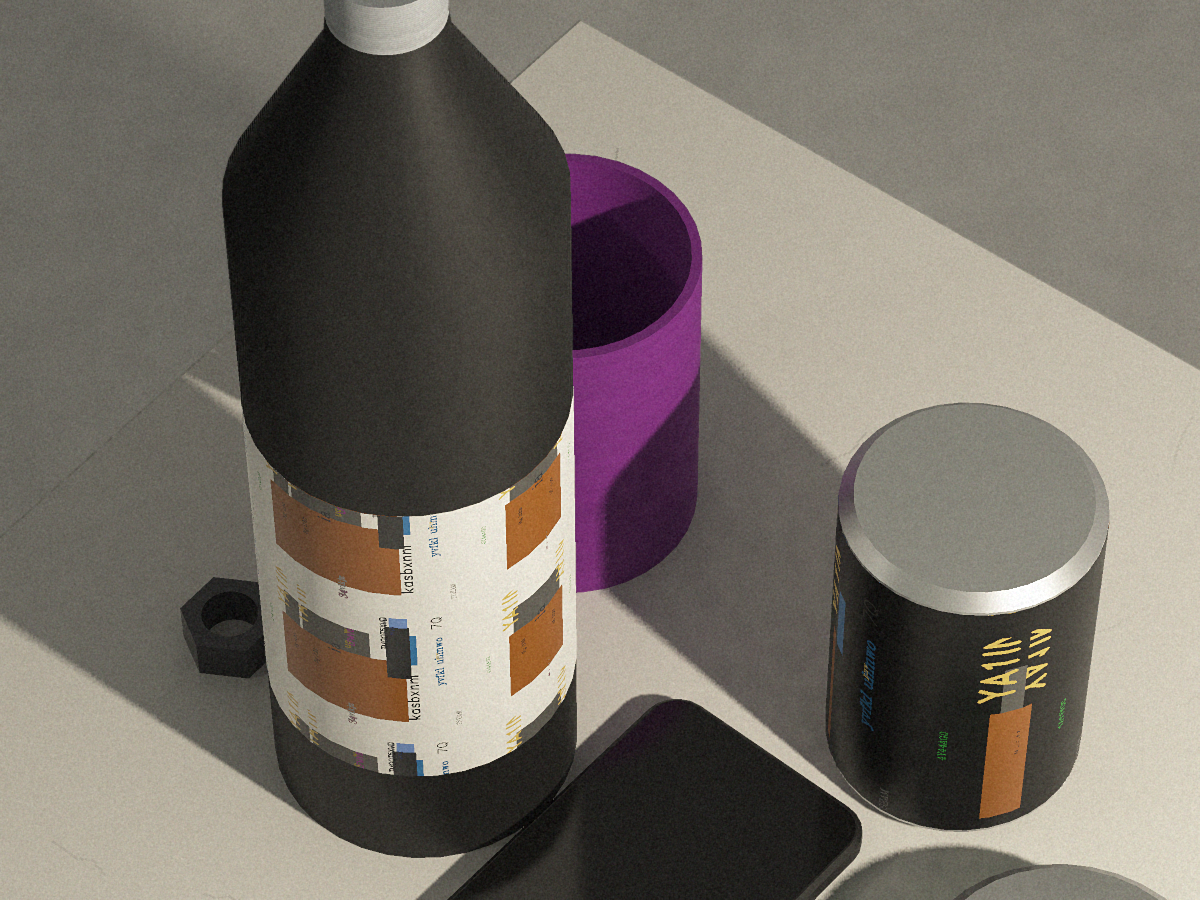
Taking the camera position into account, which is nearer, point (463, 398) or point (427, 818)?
point (463, 398)

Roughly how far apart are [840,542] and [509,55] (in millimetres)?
1399

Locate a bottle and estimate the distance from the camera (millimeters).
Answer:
(409,431), 1161 millimeters

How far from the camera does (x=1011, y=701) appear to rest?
1262mm

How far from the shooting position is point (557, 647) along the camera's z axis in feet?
4.166

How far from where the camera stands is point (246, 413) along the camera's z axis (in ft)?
3.943

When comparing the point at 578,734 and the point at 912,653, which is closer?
the point at 912,653

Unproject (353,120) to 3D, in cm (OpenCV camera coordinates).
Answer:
(-6.0, -8.0, 111.0)

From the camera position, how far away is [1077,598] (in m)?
1.243

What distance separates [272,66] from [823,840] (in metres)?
1.383

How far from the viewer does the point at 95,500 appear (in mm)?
1391

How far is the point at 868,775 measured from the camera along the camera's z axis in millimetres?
1304

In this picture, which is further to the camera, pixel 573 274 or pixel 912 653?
pixel 573 274

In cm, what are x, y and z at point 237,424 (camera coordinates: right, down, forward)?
(-11.1, -0.8, 141.0)

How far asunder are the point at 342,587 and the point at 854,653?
15.1 cm

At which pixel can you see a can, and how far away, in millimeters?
(963, 614), 1230 millimeters

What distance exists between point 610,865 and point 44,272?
1281 millimetres

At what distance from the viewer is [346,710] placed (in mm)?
1260

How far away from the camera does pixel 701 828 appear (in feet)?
4.276
